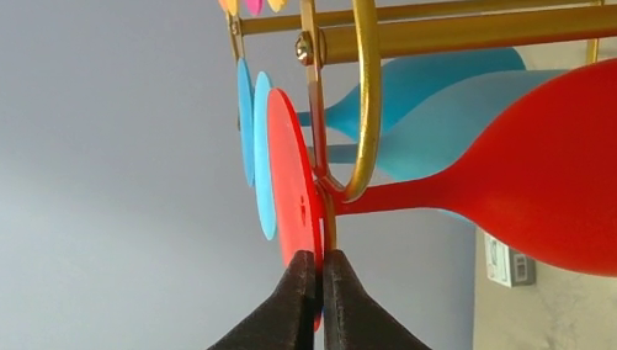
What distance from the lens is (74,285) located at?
707mm

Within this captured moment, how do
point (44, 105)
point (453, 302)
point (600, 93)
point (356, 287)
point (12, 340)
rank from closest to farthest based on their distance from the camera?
1. point (356, 287)
2. point (600, 93)
3. point (44, 105)
4. point (12, 340)
5. point (453, 302)

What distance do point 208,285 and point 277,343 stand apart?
67.9 centimetres

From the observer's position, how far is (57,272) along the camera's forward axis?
701 mm

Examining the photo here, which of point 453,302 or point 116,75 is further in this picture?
point 453,302

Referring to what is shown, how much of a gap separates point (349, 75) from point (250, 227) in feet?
0.79

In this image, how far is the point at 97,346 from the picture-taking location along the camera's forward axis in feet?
2.39

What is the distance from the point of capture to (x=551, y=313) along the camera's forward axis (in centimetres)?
59.5

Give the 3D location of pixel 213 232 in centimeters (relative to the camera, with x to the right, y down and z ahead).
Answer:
(-12.7, 7.7, 72.1)

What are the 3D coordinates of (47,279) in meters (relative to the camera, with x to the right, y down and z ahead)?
(-0.341, 0.136, 0.700)

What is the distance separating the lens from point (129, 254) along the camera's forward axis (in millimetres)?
709

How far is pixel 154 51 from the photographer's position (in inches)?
26.08

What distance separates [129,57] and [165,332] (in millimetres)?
370

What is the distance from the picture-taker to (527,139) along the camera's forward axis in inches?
6.27

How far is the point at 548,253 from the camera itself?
16.3cm

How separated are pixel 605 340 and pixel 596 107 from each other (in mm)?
450

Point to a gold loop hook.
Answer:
[362, 58]

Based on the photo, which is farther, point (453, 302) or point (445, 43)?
point (453, 302)
